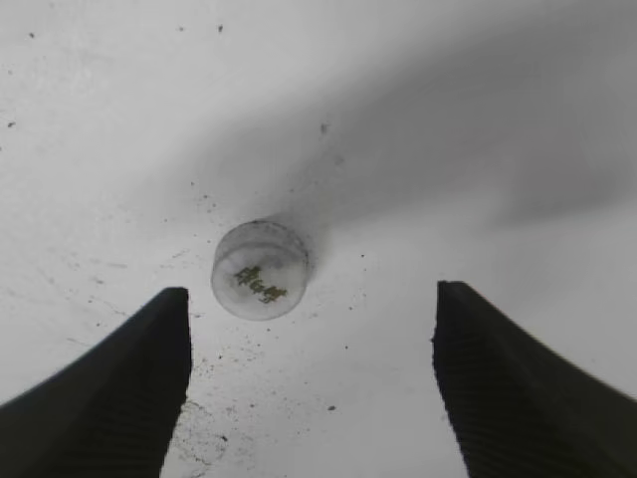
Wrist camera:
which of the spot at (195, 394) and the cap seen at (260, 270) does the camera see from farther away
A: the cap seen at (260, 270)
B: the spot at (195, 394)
B

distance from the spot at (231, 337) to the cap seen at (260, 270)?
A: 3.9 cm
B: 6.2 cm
A

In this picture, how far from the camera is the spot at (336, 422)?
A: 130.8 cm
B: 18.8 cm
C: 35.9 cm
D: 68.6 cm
B

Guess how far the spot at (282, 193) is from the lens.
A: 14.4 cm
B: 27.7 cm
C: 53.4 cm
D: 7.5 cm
A

